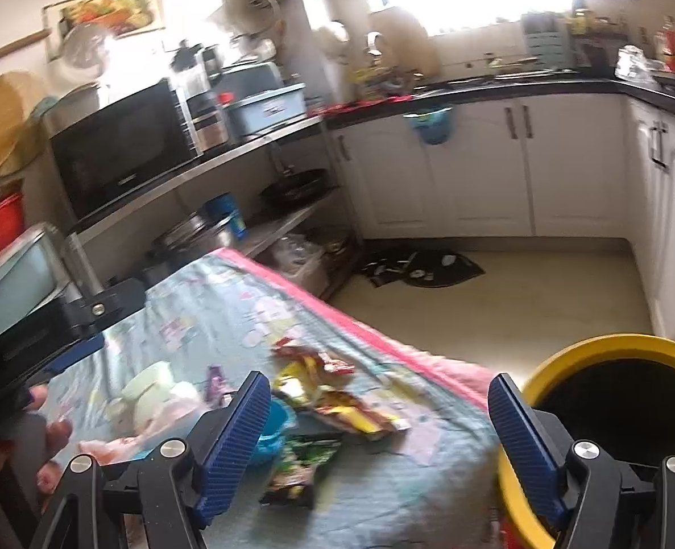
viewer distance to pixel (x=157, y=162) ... 0.844 m.
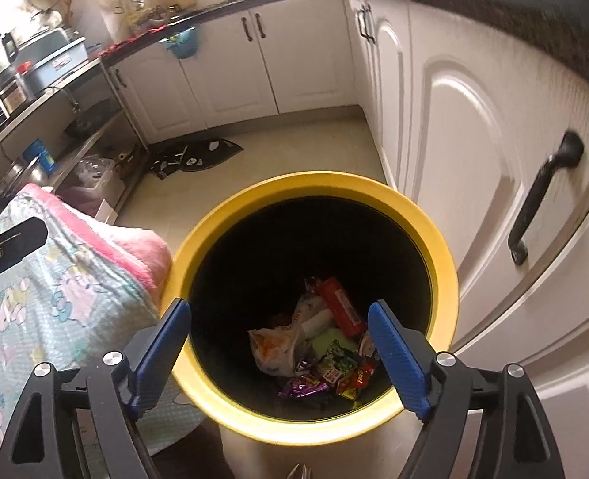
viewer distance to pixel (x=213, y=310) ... 0.288 m.
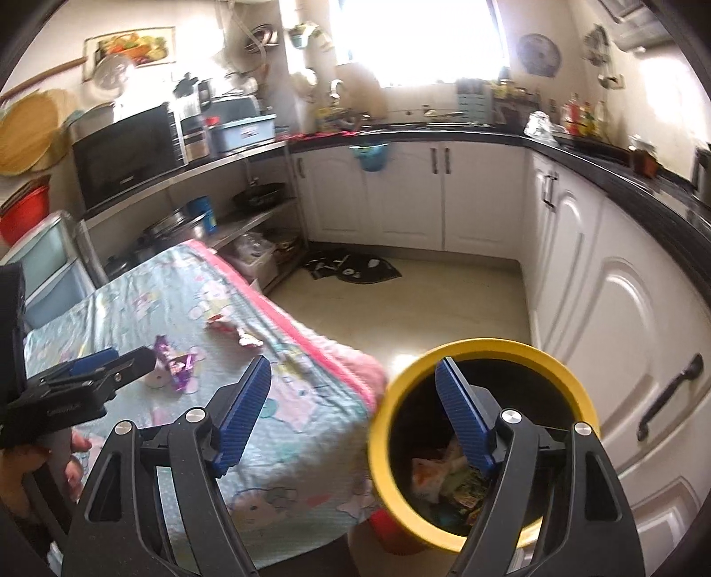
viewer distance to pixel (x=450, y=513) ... 0.292 m.
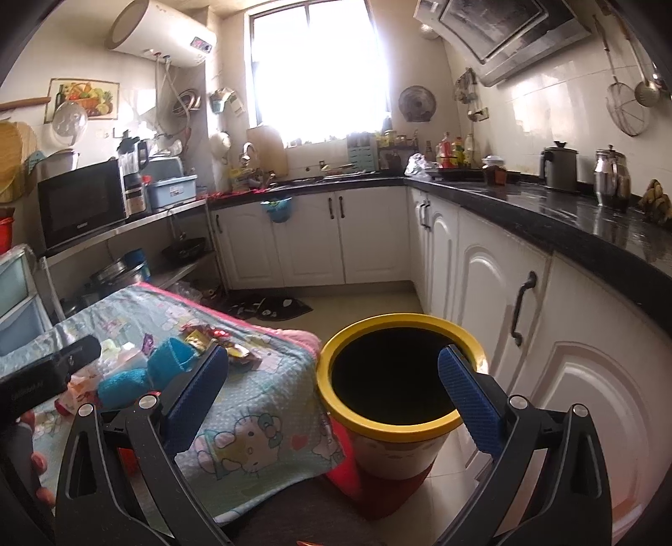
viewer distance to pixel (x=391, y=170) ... 1.729 m.
